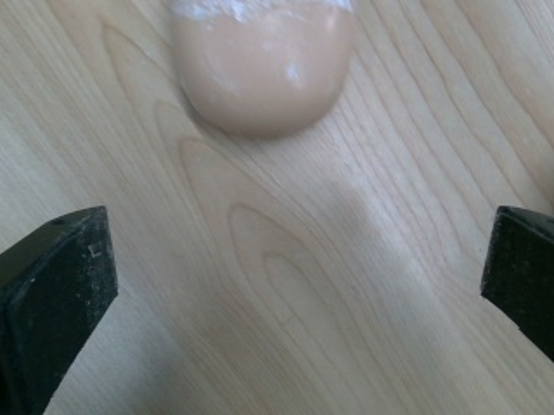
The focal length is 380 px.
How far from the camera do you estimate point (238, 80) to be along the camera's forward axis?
0.365ft

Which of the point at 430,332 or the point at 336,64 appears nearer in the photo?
the point at 336,64

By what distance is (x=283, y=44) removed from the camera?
108 millimetres

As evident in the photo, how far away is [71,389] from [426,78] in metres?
0.173

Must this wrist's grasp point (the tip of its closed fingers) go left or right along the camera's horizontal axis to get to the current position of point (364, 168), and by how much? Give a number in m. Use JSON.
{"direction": "right", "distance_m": 0.023}

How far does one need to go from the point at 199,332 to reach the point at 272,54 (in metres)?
0.099

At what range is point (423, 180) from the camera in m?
0.141

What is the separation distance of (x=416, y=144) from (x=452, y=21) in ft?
0.154

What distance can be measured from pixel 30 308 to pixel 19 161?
0.090 metres

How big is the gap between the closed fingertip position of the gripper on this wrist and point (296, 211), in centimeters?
2.6

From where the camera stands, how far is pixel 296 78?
0.365 ft

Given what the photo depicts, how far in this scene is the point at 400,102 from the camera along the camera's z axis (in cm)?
13.8

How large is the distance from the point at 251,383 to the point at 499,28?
0.533ft

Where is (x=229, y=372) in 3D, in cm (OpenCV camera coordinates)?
(-1.8, 6.2, 14.0)

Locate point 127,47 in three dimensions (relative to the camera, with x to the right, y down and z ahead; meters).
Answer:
(-0.051, -0.055, 0.129)

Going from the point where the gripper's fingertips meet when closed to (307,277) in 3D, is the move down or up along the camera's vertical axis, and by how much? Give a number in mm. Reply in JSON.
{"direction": "down", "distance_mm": 20}

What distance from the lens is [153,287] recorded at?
0.136 m

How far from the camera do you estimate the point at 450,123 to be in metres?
0.141

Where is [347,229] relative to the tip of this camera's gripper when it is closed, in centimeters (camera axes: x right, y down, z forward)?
(1.7, 0.2, 2.8)

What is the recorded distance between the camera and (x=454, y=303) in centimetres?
14.6

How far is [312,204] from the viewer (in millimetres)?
138

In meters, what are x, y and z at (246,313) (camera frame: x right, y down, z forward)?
(-0.011, 0.039, 0.139)
